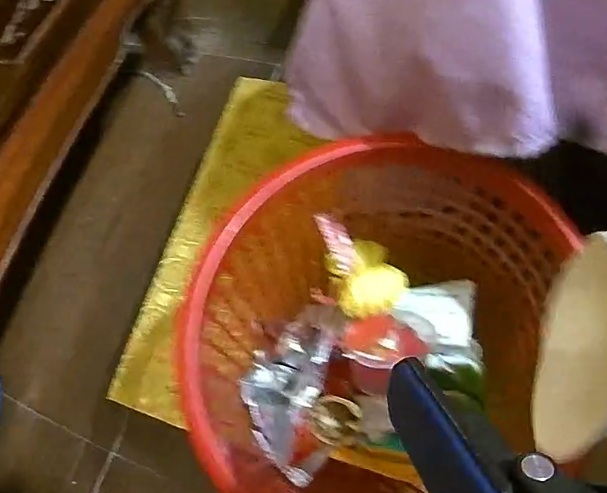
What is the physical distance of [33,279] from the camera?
23.50 inches

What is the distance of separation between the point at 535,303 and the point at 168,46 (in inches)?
24.30

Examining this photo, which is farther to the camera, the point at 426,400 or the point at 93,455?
the point at 93,455

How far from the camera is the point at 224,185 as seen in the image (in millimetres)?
453

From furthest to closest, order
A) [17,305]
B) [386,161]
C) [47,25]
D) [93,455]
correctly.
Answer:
[17,305]
[93,455]
[47,25]
[386,161]

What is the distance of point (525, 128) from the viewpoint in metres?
0.196

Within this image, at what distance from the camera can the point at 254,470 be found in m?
0.216

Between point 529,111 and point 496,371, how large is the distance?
0.178 m

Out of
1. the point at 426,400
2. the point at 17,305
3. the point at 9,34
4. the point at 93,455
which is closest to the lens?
the point at 426,400

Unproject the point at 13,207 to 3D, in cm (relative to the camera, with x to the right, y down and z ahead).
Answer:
(-28.1, -3.7, 41.9)

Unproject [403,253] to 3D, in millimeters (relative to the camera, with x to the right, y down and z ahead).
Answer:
(69, 5, 332)

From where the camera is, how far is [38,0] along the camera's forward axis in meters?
0.370

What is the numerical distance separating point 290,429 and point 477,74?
202 mm

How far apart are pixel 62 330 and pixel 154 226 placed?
18.4 cm

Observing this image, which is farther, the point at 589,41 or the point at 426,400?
the point at 589,41

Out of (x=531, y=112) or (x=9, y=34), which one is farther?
(x=9, y=34)

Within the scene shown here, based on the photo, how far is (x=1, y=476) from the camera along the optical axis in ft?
1.601

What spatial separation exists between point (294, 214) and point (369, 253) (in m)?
0.060

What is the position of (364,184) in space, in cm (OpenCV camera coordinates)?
(3.5, -3.5, 27.7)

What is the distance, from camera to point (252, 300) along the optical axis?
0.911 ft

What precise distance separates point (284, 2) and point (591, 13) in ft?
1.851

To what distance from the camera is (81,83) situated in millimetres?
472

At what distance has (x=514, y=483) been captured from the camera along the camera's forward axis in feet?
0.236
